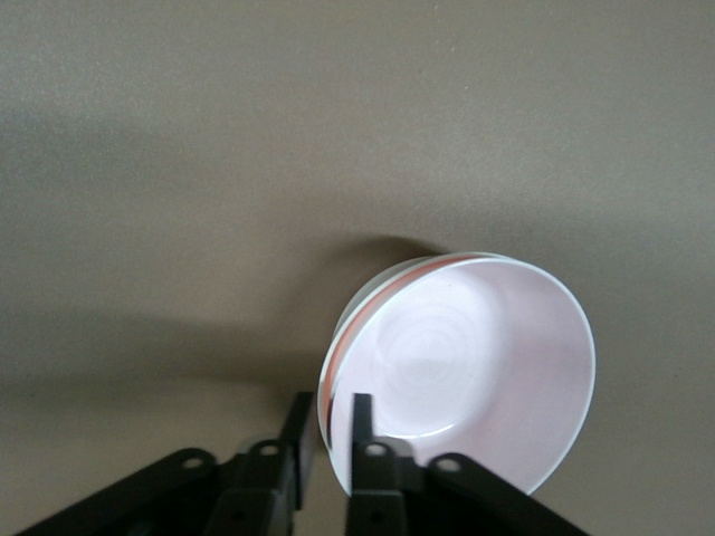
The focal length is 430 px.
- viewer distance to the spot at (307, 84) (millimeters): 175
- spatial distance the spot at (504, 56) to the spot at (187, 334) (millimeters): 183
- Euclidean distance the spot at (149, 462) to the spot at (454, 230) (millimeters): 173
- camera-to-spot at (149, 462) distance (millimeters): 192
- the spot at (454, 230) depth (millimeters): 200
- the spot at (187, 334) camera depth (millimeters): 186
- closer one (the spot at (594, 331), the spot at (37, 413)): spot at (37, 413)
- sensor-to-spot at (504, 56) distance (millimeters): 187
